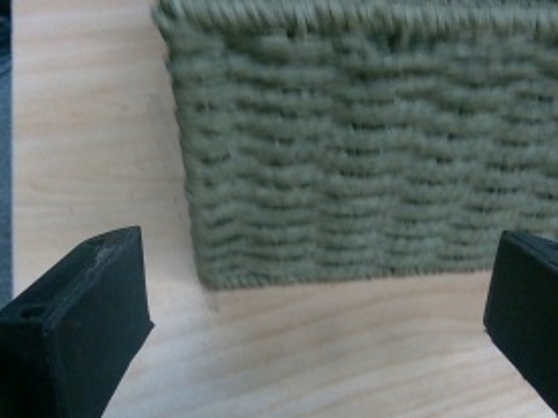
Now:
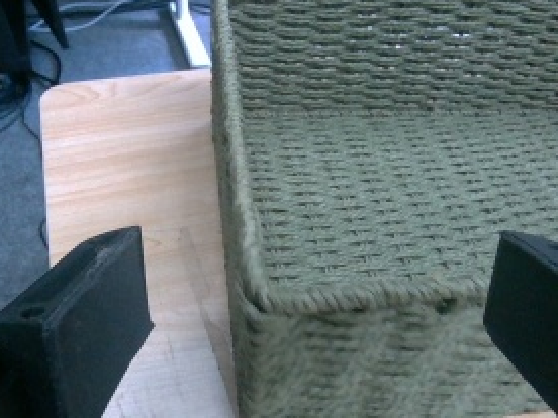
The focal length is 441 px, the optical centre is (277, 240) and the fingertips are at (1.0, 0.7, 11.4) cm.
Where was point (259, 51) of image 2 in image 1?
out of view
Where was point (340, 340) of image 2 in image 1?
[275, 92]
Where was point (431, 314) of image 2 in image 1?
[372, 51]
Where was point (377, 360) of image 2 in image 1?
[324, 144]
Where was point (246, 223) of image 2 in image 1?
out of view
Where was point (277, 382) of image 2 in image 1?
[215, 164]
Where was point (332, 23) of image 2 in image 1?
out of view
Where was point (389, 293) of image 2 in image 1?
[320, 9]
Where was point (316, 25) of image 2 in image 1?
out of view
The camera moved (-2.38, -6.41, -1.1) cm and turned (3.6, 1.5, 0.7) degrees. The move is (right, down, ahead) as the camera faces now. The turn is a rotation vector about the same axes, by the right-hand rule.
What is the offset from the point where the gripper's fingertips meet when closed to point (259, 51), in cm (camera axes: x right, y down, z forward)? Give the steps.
In image 1: out of view, so can't triangulate
Depth ≈ 32.7 cm
Right of the camera ≈ -1.3 cm
Down from the camera ≈ -14.2 cm
Offset = (right, down, depth) - fingertips = (-1.3, -14.2, 32.7) - (1.0, 0.7, 11.4) = (-2.3, -14.9, 21.3) cm
Between the fingers? no
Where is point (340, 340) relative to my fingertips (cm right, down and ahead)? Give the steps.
In image 1: (275, 92)
Lens distortion: small
With the camera's turn undone = (275, 92) rotated by (-3.6, -1.5, -0.7) degrees = (262, 122)
Disparity in y = 122 - 340 = -218 px
Pixels from centre = 122 - 240 = -118 px
Depth = (focal length · move down - pixels from centre · move ahead) / disparity = (441 · (-6.41) - (-118) · (-1.1)) / (-218) = (-2826.81 - 129.8) / (-218) = -2956.61 / (-218) = 13.6 cm
Right of the camera = (x - centre x) · depth / focal length = (340 - 277) · 13.6 / 441 = 1.9 cm
Down from the camera = (y - centre y) · depth / focal length = (340 - 240) · 13.6 / 441 = 3.1 cm
Offset = (right, down, depth) - fingertips = (1.9, 3.1, 13.6) - (1.0, 0.7, 11.4) = (0.9, 2.4, 2.2) cm
Between the fingers? no
